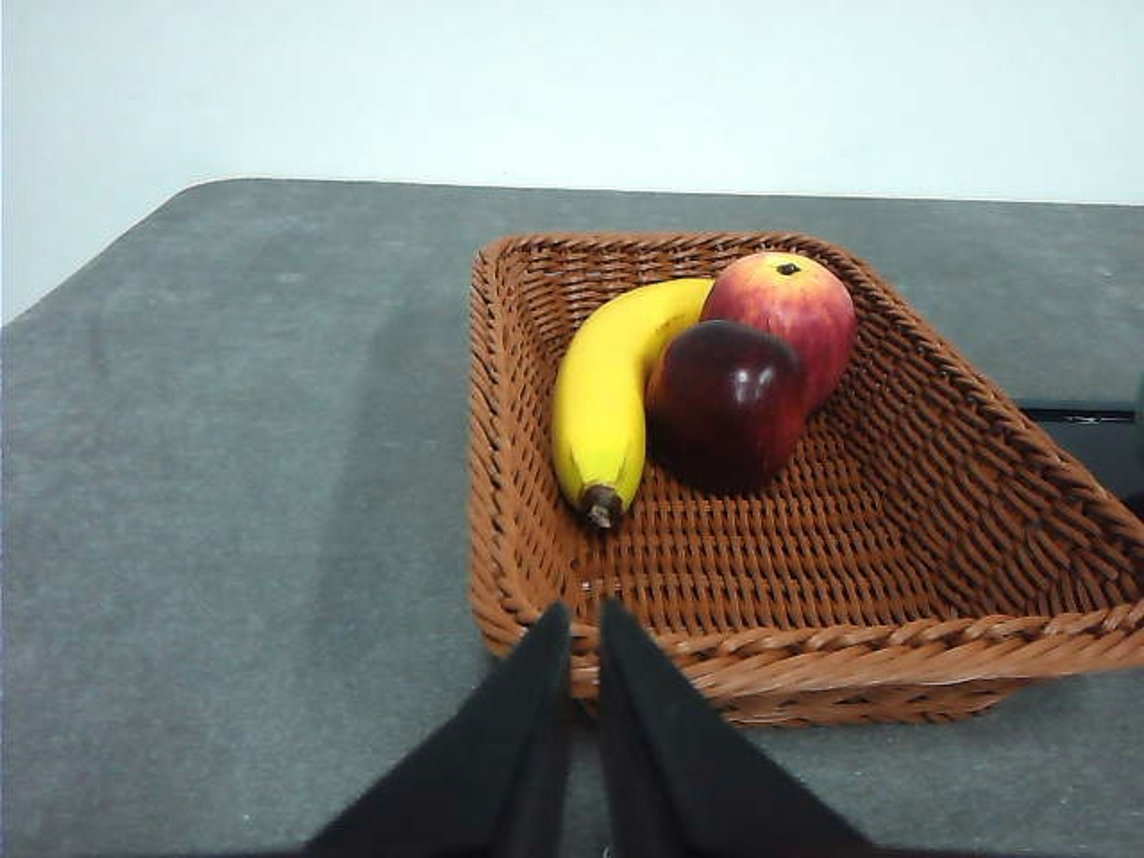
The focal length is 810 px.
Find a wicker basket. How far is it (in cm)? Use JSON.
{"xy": [932, 563], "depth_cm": 30.0}
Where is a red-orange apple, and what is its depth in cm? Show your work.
Position in the image: (789, 295)
Opposite edges: (728, 265), (847, 360)
Span in pixels = sqrt((847 - 728)**2 + (360 - 265)**2) = 152 px
True span ~ 6.8 cm
Distance = focal length * true span / span in pixels = 810 * 6.8 / 152 = 36.2 cm
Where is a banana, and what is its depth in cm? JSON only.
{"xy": [617, 344], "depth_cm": 35.6}
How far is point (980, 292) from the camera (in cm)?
56.5
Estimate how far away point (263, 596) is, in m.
0.29
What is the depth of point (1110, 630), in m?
0.21
